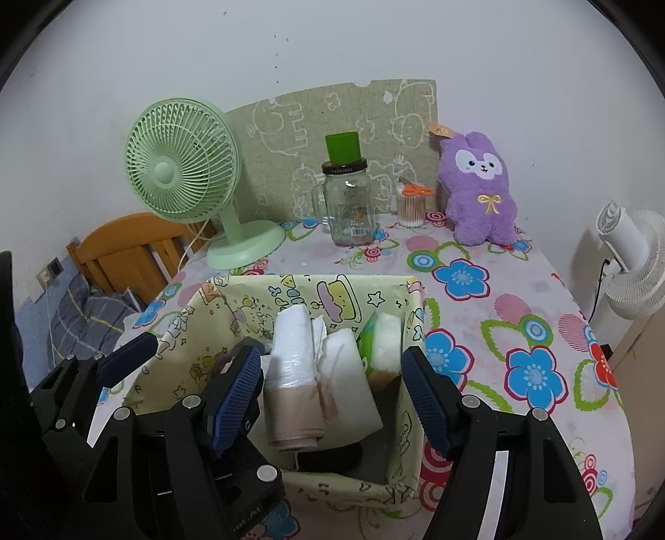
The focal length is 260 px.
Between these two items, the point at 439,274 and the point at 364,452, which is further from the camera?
the point at 439,274

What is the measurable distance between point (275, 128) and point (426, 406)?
21.07 inches

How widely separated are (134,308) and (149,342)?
88.1 cm

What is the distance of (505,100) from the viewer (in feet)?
1.035

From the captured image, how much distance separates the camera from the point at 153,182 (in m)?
0.301

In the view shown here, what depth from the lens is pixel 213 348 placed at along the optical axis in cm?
22.6

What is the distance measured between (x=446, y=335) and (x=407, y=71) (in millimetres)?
457

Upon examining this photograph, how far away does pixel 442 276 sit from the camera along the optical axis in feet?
1.080

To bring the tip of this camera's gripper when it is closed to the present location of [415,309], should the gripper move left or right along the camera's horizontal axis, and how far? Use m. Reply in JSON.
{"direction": "right", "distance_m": 0.054}

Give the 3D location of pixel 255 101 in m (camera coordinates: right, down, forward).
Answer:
(-0.153, -0.375, 0.408)

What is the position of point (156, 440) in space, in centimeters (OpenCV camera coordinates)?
(-6.0, 5.4, 6.1)

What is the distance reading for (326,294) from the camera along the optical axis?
207mm

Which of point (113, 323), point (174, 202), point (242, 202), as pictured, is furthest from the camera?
point (113, 323)

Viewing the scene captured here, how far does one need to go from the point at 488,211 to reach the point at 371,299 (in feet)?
0.957

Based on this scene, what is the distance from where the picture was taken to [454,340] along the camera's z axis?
24.4 centimetres

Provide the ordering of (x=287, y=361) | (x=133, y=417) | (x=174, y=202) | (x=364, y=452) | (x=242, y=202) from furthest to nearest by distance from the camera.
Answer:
(x=242, y=202) > (x=174, y=202) > (x=364, y=452) > (x=287, y=361) > (x=133, y=417)

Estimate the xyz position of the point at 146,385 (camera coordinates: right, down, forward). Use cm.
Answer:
(-13.9, 7.6, 14.6)

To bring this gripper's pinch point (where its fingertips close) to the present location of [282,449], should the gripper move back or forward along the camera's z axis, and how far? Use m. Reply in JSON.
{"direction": "back", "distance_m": 0.025}

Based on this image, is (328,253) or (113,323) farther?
(113,323)

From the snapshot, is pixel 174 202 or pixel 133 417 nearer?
pixel 133 417

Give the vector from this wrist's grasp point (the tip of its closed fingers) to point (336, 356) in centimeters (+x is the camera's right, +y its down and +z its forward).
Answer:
(0.3, 0.7, 2.4)

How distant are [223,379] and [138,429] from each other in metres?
0.041

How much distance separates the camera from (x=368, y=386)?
0.148 metres

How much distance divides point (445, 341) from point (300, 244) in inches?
12.40

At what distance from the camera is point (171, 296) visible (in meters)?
0.409

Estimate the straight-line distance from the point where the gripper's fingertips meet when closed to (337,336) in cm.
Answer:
3.2

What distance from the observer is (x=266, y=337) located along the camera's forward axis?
257 millimetres
